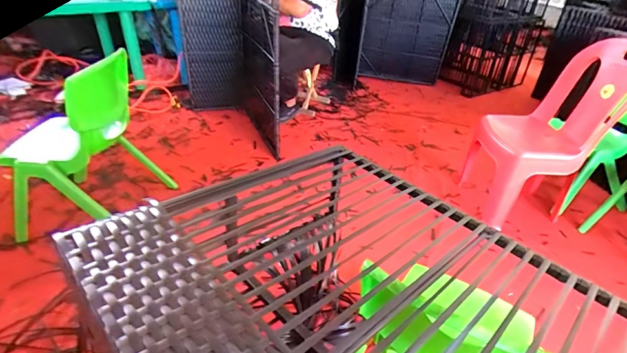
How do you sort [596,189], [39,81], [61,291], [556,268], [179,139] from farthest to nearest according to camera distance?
1. [39,81]
2. [179,139]
3. [596,189]
4. [61,291]
5. [556,268]

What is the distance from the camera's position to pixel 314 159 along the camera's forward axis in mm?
698

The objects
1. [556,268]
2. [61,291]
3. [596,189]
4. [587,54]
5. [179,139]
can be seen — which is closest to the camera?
[556,268]

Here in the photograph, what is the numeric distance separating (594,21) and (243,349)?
2.84 metres

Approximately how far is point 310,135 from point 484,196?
891 millimetres

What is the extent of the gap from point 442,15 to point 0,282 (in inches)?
98.26

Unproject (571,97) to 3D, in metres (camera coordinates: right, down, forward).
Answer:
(1.002, -0.307, 1.372)

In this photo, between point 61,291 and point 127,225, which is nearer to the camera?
point 127,225

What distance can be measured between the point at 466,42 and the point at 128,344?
2676mm

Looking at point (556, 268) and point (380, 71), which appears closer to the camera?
point (556, 268)

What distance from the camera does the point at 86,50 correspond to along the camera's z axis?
240.0 centimetres

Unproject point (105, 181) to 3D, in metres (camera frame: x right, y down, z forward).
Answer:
(-0.793, 0.021, 1.512)

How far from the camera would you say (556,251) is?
1248mm

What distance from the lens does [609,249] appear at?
125.8cm

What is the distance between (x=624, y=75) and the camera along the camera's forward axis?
1.18 metres

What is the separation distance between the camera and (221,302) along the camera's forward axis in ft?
1.31

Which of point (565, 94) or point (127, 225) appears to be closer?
point (127, 225)

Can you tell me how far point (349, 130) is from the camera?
200.4 cm

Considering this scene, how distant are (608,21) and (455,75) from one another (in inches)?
37.19

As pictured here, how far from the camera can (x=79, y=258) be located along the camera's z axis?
44.0 cm

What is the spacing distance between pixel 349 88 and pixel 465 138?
37.74 inches

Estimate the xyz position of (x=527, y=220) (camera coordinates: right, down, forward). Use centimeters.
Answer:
(82.9, 17.2, 137.4)

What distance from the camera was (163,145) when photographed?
180.1cm
